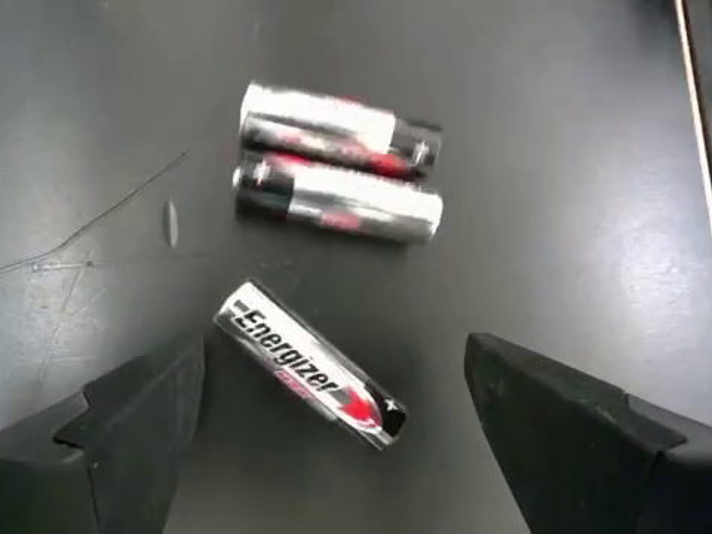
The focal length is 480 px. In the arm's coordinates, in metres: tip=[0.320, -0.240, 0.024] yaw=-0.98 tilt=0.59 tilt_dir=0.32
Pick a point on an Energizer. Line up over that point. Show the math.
Energizer: at (309, 368)
Where the gripper would land: (331, 356)
Error right in the picture ~ -0.005 m
Error up in the picture ~ -0.002 m
Picture right, in the arm's axes = (cos(yaw), sin(yaw)) = (cos(-0.98), sin(-0.98)) = (0.557, -0.830)
Picture up, in the arm's axes = (-sin(yaw), cos(yaw)) = (0.830, 0.557)
Move = error right * picture right + error up * picture up = -0.005 * (0.557, -0.830) + (-0.002) * (0.830, 0.557) = (-0.004, 0.003) m
Goal = tip + move = (0.320, -0.240) + (-0.004, 0.003) = (0.316, -0.237) m
Distance to move = sqrt((-0.004)**2 + 0.003**2) = 0.005 m
Already lined up (within 0.02 m)? 0.005 < 0.02, so yes
